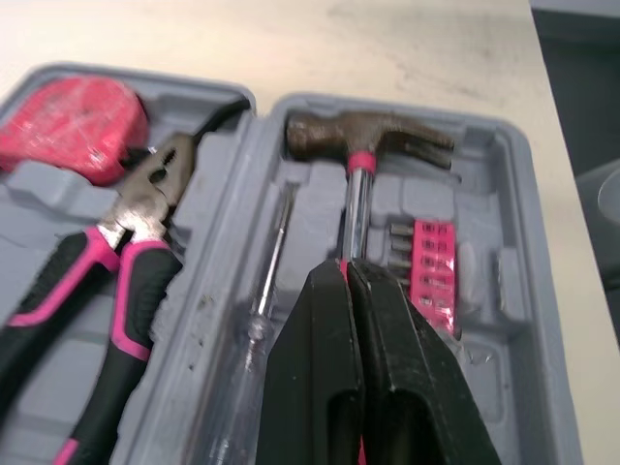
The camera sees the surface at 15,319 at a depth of 5.2 inches.
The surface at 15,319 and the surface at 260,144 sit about 4.5 inches from each other.
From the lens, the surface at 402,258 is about 6.1 inches away.
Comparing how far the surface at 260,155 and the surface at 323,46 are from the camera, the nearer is the surface at 260,155.
